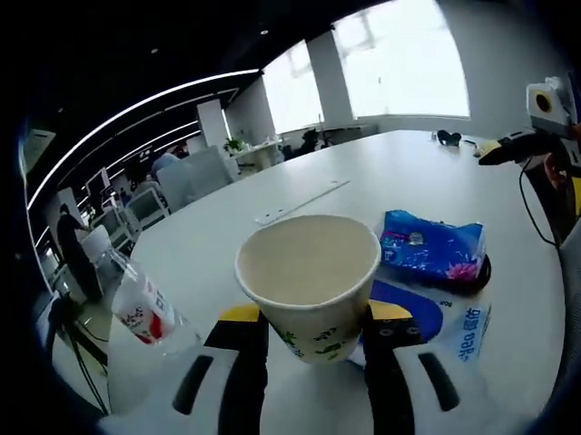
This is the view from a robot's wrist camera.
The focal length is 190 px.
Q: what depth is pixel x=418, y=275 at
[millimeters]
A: 179 millimeters
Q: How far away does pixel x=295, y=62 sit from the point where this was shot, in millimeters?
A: 2751 millimeters
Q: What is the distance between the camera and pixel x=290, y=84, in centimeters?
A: 317.1 centimeters
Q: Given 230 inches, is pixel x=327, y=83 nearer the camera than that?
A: yes
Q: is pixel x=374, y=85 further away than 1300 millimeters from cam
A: yes
